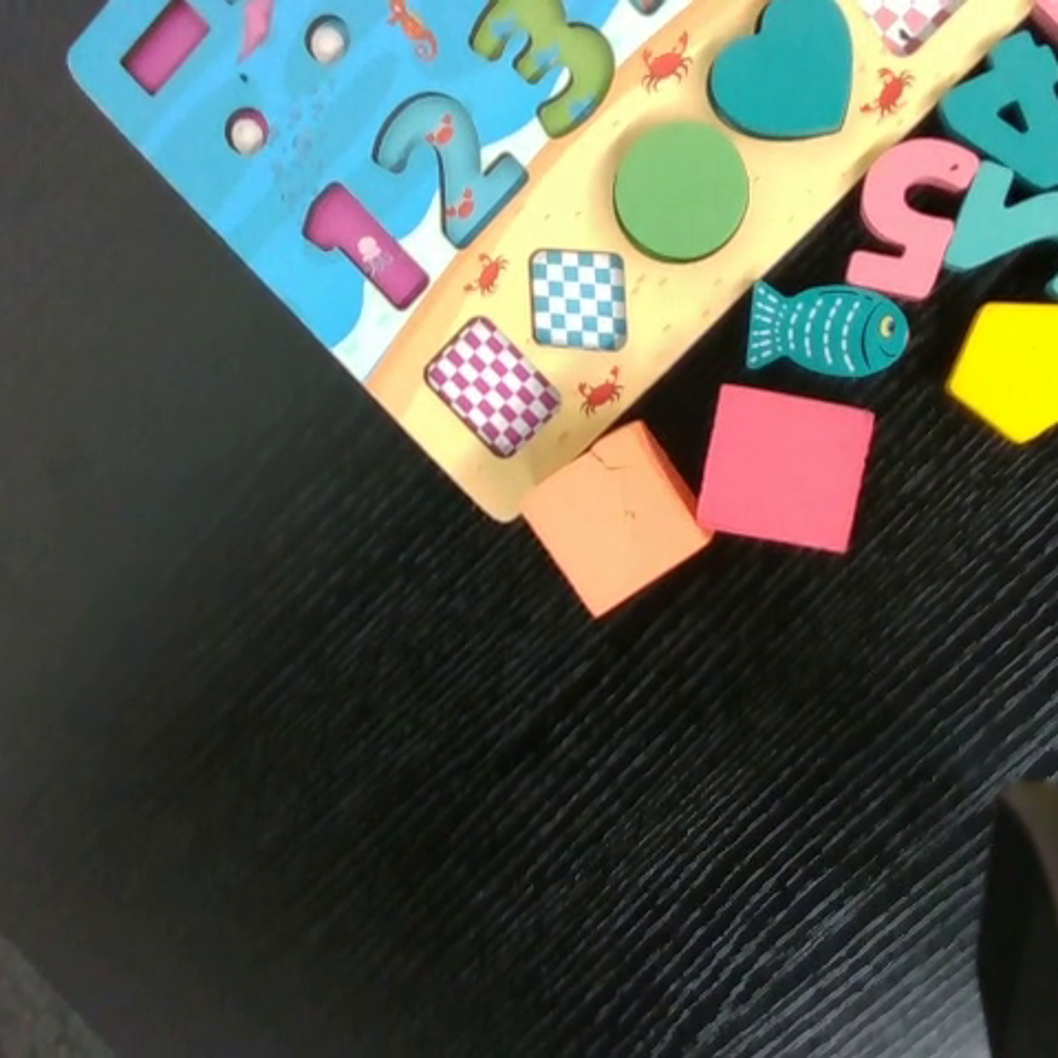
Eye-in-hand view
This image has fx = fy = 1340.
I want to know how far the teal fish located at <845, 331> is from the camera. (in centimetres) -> 33.6cm
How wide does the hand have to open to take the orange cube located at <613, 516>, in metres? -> 0.036m
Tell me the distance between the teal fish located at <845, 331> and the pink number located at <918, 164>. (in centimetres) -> 4.4cm
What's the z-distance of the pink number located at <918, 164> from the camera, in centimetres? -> 33.1cm
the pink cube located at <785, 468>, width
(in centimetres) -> 3.6cm
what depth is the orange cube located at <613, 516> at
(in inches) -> 12.9in
